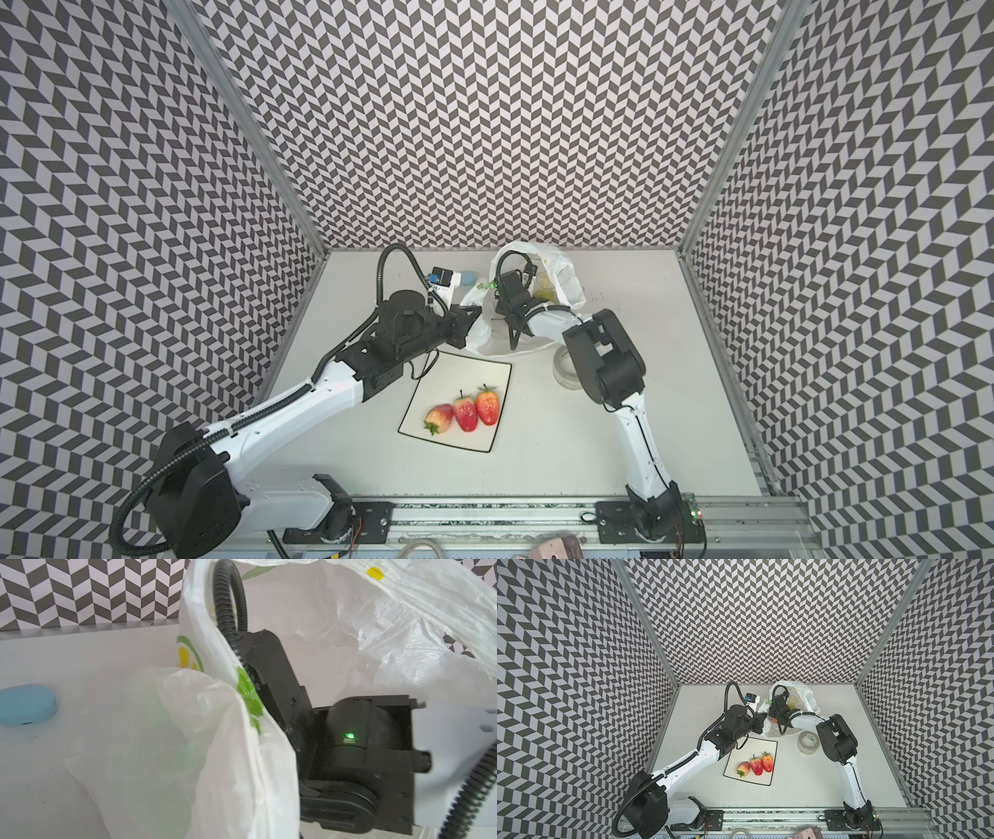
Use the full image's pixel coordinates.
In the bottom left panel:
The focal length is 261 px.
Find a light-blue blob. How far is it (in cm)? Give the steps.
Pixel: (21, 705)
Edges: (19, 685), (25, 724)
Size in pixels = √((25 - 19)² + (724 - 685)²) = 39 px
Physical size ≈ 4.8 cm
Depth = focal length · physical size / size in pixels = 261 · 4.8 / 39 = 32.1 cm
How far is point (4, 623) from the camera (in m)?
0.380
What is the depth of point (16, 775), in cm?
27.7
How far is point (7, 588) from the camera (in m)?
0.353
